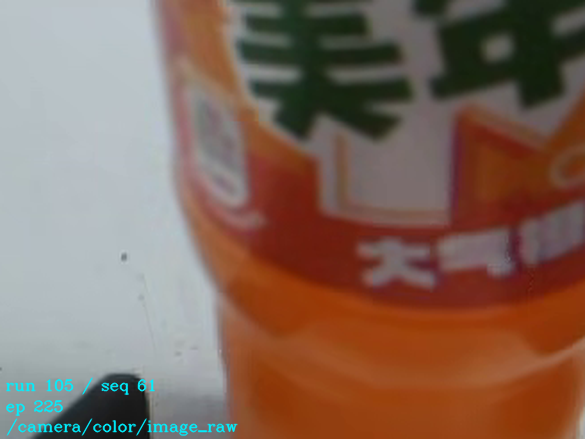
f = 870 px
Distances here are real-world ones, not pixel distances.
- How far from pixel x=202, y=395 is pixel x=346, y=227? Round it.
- ~13 cm.
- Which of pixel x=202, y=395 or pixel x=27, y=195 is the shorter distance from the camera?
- Pixel x=202, y=395.
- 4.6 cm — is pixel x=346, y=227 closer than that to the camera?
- No.
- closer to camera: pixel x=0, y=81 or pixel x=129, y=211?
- Pixel x=129, y=211.
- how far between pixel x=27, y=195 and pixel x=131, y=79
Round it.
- ~6 cm.
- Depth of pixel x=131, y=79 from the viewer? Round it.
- ~29 cm.
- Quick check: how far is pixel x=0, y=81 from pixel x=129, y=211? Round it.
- ~8 cm.
